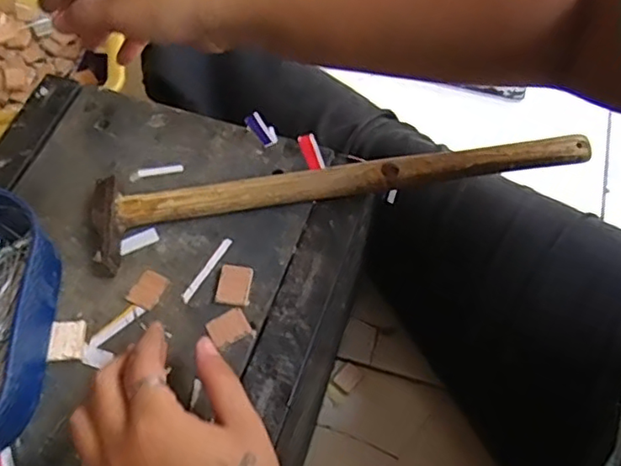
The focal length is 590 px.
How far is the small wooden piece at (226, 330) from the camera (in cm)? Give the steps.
Opposite edges: (209, 337), (246, 317)
True size: about 2.5 cm
Size in pixels = sqrt((246 - 209)^2 + (337 - 317)^2) = 42 px
Depth = focal length * true size / size in pixels = 590 * 2.5 / 42 = 35.1 cm
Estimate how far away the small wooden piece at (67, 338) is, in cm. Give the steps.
Opposite edges: (67, 321), (67, 360)
True size: about 2.4 cm
Size in pixels = 360 - 321 = 39 px
Depth = focal length * true size / size in pixels = 590 * 2.4 / 39 = 36.3 cm
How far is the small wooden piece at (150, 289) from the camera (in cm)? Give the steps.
Opposite edges: (158, 273), (137, 306)
True size: about 2.4 cm
Size in pixels = sqrt((158 - 137)^2 + (306 - 273)^2) = 39 px
Depth = focal length * true size / size in pixels = 590 * 2.4 / 39 = 36.3 cm
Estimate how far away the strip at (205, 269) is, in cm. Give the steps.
Opposite edges: (230, 238), (183, 301)
True size: about 5.1 cm
Size in pixels = sqrt((230 - 183)^2 + (301 - 238)^2) = 79 px
Depth = focal length * true size / size in pixels = 590 * 5.1 / 79 = 38.1 cm
